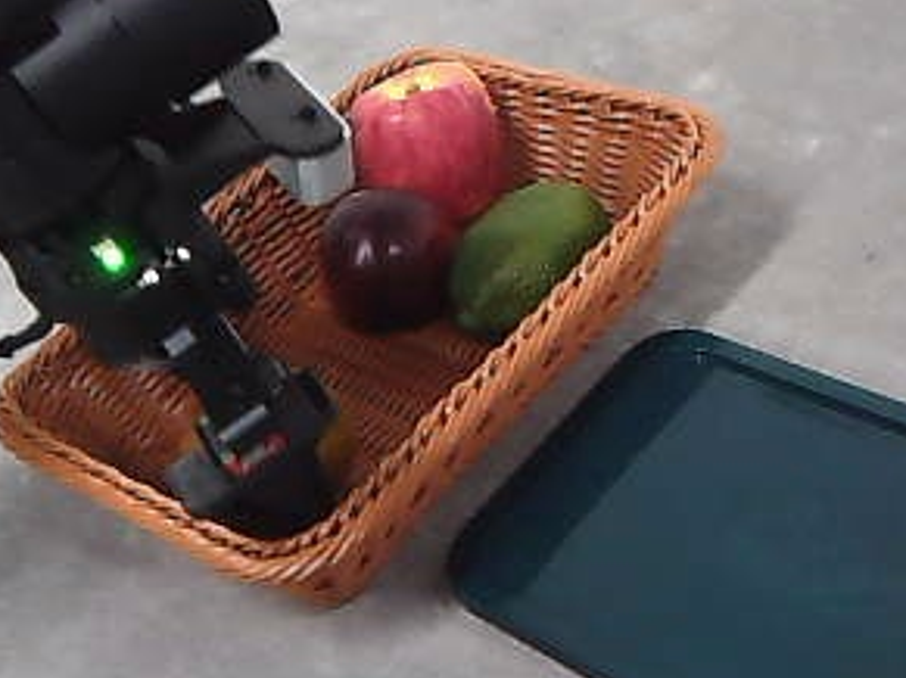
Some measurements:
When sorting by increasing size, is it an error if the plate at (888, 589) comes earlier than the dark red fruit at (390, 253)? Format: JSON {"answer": "yes"}
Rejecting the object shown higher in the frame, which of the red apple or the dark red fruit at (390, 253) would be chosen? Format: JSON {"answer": "the dark red fruit"}
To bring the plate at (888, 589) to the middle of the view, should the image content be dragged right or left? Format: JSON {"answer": "left"}
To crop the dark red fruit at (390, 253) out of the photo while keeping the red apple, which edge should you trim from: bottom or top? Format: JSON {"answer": "bottom"}
